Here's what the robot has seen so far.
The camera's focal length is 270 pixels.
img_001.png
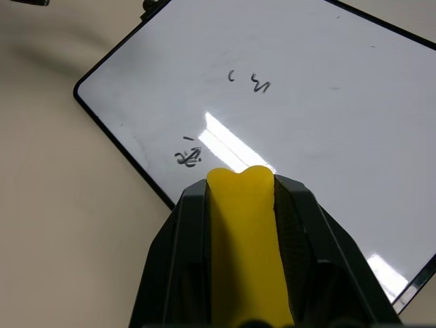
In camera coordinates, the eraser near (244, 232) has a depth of 0.092 meters.
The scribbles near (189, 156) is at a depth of 0.169 meters.
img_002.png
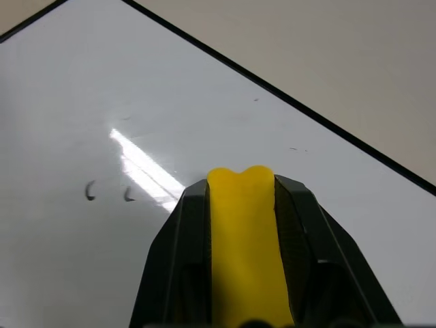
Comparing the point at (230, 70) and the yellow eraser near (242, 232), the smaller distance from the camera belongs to the yellow eraser near (242, 232).
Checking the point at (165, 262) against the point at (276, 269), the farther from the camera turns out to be the point at (276, 269).
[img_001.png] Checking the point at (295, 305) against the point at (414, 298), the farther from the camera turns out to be the point at (414, 298).
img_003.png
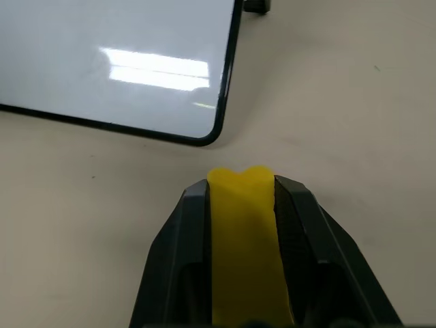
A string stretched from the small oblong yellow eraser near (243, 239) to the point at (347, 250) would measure 0.034 meters.
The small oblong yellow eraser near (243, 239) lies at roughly 0.089 meters from the camera.
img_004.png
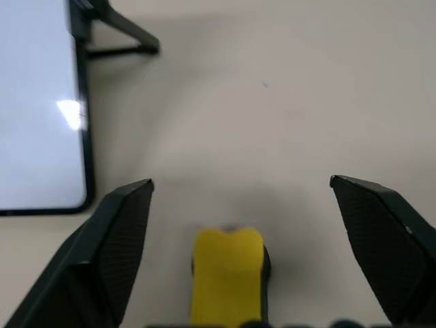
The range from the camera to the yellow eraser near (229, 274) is 0.122 meters.
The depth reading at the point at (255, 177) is 0.154 meters.
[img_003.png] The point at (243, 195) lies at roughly 0.092 meters from the camera.
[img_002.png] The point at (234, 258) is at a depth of 0.085 meters.
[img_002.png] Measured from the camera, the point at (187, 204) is 0.077 meters away.
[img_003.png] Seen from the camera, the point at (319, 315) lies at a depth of 0.065 meters.
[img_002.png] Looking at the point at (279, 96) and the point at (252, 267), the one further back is the point at (279, 96).
